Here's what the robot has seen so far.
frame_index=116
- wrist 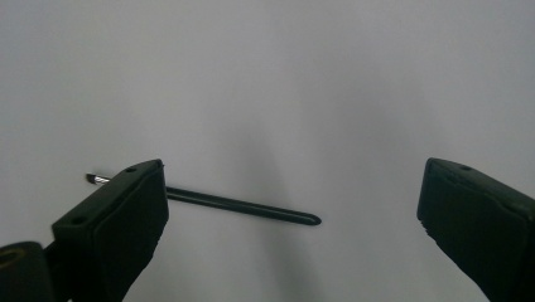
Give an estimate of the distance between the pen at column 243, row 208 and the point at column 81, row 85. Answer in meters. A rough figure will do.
0.14 meters
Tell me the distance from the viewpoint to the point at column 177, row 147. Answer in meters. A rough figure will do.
0.18 meters
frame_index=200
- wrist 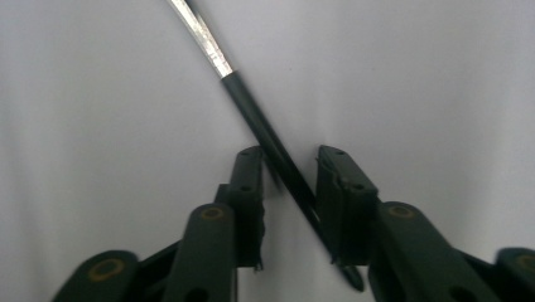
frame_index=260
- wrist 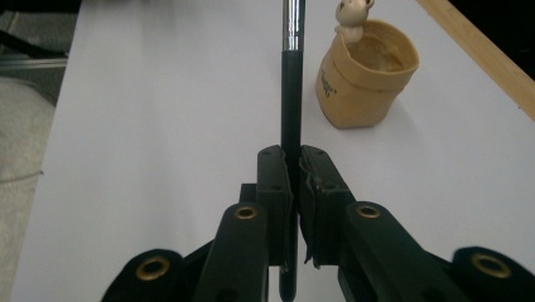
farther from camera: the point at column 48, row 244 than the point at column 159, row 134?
no
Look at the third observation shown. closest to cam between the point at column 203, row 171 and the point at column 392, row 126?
the point at column 203, row 171
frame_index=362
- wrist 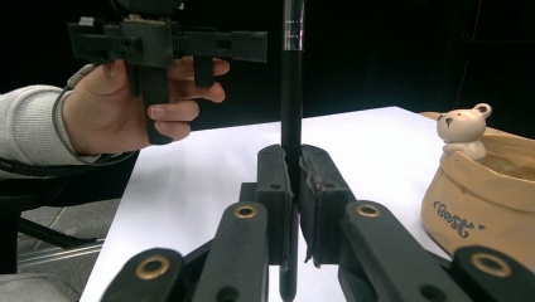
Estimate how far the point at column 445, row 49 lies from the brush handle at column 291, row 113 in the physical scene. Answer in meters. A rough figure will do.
1.44 meters
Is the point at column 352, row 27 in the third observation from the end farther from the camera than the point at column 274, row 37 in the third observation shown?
no
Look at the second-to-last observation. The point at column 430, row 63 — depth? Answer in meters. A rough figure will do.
0.36 meters
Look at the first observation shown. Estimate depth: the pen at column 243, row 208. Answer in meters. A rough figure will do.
0.17 meters
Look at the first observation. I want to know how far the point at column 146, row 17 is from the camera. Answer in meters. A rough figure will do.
0.19 meters
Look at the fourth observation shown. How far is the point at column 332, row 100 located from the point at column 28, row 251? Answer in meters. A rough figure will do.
1.60 meters
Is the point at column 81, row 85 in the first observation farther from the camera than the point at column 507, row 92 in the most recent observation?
no
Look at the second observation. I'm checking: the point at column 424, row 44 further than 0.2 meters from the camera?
no
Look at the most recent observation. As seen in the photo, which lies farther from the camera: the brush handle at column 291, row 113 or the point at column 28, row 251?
the point at column 28, row 251
